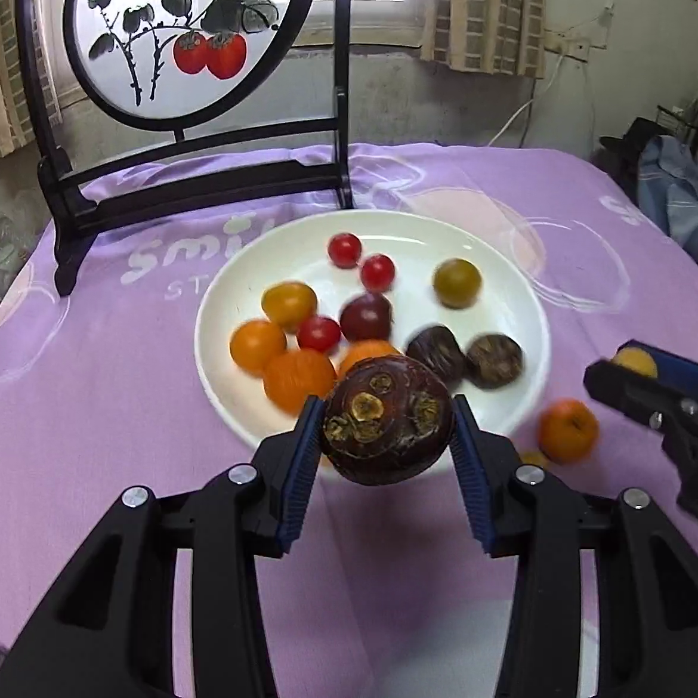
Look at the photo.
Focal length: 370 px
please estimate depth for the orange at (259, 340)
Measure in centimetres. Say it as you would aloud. Twenty-two centimetres.
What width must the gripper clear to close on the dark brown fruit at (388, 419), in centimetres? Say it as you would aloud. Four centimetres.
